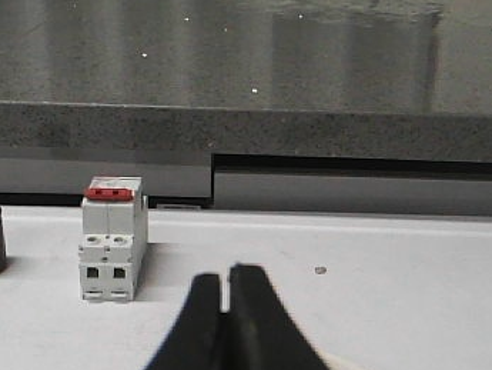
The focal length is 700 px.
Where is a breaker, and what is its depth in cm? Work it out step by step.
Pixel: (114, 206)
Edges: (109, 298), (116, 177)
Size in pixels = sqrt((116 - 109)**2 + (298 - 177)**2) = 121 px
True size ~ 8.2 cm
Distance = focal length * true size / size in pixels = 700 * 8.2 / 121 = 47.4 cm
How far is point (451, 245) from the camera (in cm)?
55.0
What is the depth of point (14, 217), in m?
0.583
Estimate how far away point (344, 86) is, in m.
0.613
